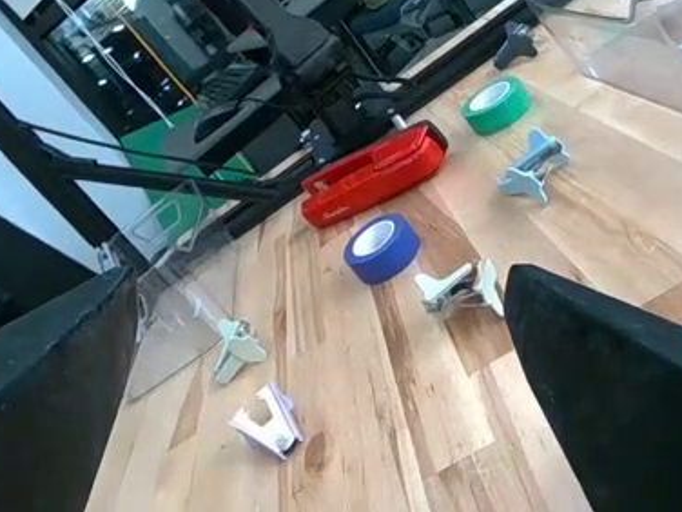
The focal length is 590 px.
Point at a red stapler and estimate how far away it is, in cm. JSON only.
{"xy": [374, 173], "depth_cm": 59.7}
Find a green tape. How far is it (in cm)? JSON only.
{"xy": [496, 106], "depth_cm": 55.1}
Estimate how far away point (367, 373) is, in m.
0.407
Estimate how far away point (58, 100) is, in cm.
355.9
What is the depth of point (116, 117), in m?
3.671
